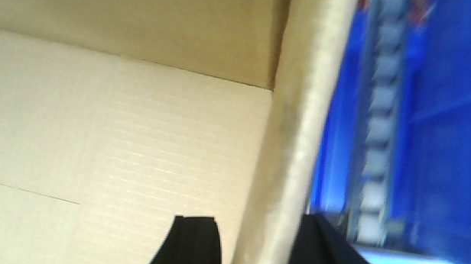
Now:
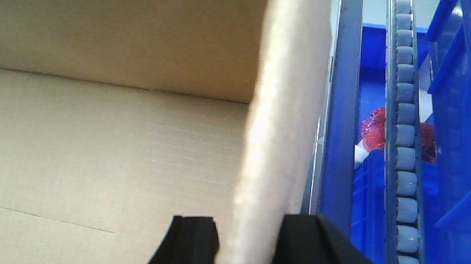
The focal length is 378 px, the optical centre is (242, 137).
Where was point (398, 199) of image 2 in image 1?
[370, 88]
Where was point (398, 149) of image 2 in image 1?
[378, 25]
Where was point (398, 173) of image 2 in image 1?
[374, 57]
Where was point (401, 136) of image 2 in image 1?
[383, 8]
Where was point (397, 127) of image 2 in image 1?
out of view
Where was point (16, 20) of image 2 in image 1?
out of view
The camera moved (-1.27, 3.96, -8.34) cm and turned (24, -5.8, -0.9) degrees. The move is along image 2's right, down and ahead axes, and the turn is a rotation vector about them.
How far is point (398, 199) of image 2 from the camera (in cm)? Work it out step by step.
In image 1: (370, 88)
Lens distortion: small
Without the rotation = (370, 88) rotated by (-24, 5.8, 0.9) degrees = (420, 254)
Parallax in y = 254 - 199 = 55 px
Pixels from centre = 254 - 137 = 117 px
Depth = (focal length · move down - pixels from centre · move ahead) / parallax = (378 · 3.96 - 117 · (-8.34)) / 55 = (1496.88 - (-975.78)) / 55 = 2472.66 / 55 = 45.0 cm
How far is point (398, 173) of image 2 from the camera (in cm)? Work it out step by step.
In image 1: (374, 57)
Lens distortion: small
Without the rotation = (374, 57) rotated by (-24, 5.8, 0.9) degrees = (419, 220)
Parallax in y = 220 - 173 = 47 px
Pixels from centre = 220 - 137 = 83 px
Depth = (focal length · move down - pixels from centre · move ahead) / parallax = (378 · 3.96 - 83 · (-8.34)) / 47 = (1496.88 - (-692.22)) / 47 = 2189.1 / 47 = 46.6 cm
